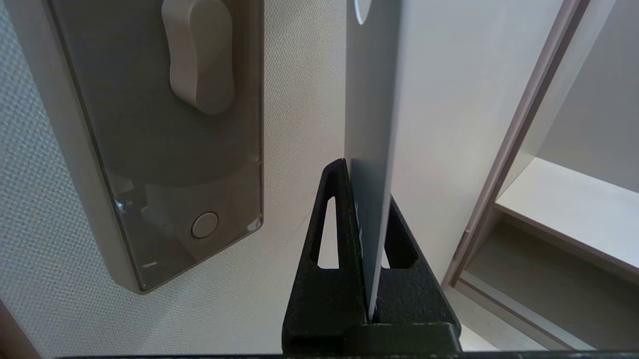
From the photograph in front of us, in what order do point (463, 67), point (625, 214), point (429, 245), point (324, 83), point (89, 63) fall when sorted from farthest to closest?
point (625, 214), point (429, 245), point (463, 67), point (324, 83), point (89, 63)

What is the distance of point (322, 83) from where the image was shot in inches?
8.64

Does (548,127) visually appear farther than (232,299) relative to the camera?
Yes

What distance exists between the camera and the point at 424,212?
0.553 m

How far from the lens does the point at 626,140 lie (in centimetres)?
99.0

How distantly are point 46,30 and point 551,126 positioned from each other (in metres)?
1.352

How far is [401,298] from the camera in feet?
0.255

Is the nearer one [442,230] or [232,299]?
[232,299]

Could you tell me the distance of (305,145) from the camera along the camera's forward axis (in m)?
0.235

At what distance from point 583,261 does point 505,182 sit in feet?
1.535

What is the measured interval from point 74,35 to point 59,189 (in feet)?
0.221

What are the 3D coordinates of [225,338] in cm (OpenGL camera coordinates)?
(-7.7, -12.8, -26.6)

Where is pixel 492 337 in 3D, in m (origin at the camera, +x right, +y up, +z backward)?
(0.522, -0.464, -0.963)

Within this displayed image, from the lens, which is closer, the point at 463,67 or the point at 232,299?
the point at 232,299

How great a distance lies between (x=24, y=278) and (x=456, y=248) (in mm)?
1059

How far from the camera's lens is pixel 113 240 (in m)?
0.137

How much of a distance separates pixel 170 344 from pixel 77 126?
16.9cm

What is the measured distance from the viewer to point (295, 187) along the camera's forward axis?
0.813 ft

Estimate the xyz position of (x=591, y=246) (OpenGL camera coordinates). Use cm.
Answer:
(70.3, -16.2, -82.7)

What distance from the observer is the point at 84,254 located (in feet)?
0.490

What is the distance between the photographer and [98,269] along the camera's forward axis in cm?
15.7

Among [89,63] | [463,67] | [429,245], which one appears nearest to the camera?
[89,63]

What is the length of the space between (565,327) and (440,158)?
0.827 m
